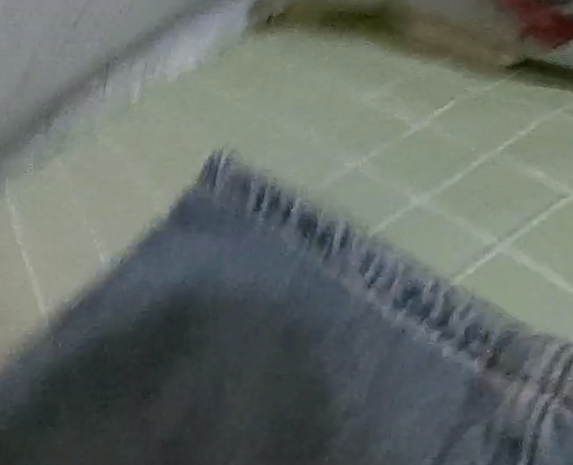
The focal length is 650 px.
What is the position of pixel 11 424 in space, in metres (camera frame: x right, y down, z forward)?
(-0.113, 0.070, 0.237)

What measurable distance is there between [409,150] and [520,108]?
5.8 cm

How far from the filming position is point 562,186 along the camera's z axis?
0.791 ft

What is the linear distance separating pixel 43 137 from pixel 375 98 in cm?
23.5

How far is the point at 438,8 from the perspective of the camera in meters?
0.317

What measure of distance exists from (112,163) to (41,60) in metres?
0.101

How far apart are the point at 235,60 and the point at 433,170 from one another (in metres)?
0.217

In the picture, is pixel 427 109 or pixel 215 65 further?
pixel 215 65

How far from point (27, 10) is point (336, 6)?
0.650 ft

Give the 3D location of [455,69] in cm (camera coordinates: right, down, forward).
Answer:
(8.7, -9.0, 33.9)

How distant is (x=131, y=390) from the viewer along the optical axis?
0.756 feet

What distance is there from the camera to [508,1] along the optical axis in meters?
0.285

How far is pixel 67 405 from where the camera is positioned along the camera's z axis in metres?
0.235

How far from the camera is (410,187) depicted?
10.63 inches

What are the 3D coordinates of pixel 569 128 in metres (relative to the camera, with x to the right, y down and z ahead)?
(0.123, -0.050, 0.269)

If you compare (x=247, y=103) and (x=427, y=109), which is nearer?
(x=427, y=109)

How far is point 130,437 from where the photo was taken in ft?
0.708

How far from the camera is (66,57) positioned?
41.7cm

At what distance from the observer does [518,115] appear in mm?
288

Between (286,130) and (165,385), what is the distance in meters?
0.162

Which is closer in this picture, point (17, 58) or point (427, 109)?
point (427, 109)
